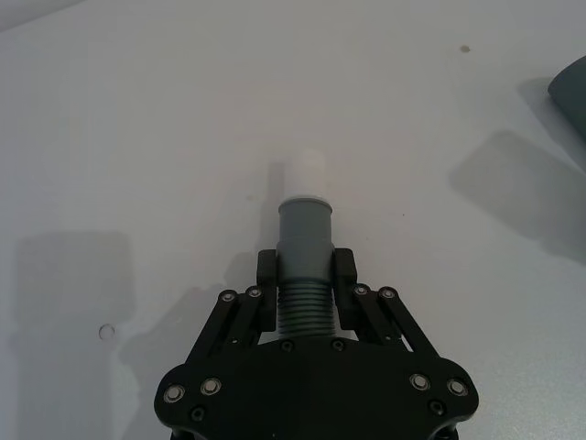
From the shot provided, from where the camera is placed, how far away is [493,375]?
16.1cm

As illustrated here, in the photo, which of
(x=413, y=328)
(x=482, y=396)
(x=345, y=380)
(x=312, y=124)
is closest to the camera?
(x=345, y=380)

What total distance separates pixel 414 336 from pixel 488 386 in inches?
2.55

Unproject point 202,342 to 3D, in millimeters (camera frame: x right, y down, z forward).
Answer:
(-31, 42, 125)

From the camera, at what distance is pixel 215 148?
0.627 ft

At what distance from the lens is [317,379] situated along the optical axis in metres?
0.10

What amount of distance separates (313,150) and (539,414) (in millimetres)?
159

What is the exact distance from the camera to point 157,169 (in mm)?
186

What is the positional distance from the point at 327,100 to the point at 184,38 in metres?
0.10

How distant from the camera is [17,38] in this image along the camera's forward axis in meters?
0.22

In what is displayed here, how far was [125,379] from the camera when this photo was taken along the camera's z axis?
0.15m

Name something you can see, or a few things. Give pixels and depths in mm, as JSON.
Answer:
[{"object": "plain white desk", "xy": [137, 138], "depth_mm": 191}]

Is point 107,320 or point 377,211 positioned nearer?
point 107,320

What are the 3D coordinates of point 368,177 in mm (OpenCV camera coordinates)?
(40, -23, 191)

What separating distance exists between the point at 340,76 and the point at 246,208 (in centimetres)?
10.0

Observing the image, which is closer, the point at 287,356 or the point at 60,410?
the point at 287,356

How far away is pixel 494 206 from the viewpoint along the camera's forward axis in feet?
0.62

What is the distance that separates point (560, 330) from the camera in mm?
170
